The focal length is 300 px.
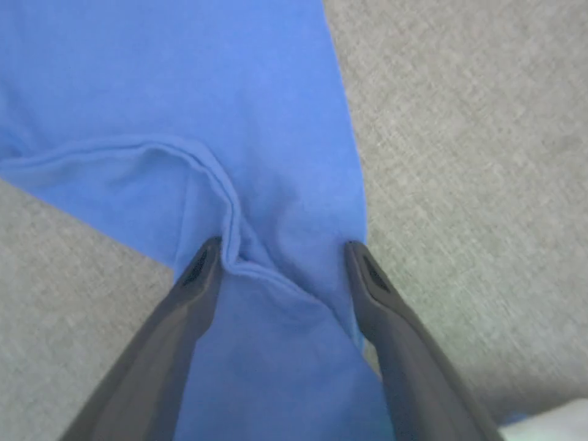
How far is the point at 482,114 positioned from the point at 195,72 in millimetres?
95

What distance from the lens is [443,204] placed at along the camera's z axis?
0.102 meters

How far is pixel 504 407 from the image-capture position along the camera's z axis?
0.349 feet

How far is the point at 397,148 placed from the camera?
0.100m

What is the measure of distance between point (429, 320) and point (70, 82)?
0.459ft

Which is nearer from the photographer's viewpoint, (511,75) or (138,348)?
(138,348)

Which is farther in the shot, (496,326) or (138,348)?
(496,326)

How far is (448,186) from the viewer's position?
10.3 cm

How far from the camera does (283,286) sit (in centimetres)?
9.5

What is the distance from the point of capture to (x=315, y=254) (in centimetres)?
9.7

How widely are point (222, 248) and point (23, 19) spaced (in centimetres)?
9.7

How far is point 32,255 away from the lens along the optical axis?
0.300 ft

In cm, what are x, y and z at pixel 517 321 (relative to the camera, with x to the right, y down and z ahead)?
(7.6, 3.4, 10.6)

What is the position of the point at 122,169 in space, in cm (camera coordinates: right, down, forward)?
(-5.4, -1.6, 9.2)

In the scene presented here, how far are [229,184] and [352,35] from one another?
0.062m

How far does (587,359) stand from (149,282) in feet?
0.510

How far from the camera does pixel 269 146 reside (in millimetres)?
94

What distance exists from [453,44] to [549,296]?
0.302ft

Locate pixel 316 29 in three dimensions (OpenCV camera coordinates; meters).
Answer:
(0.007, -0.060, 0.094)

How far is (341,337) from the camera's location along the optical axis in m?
0.100
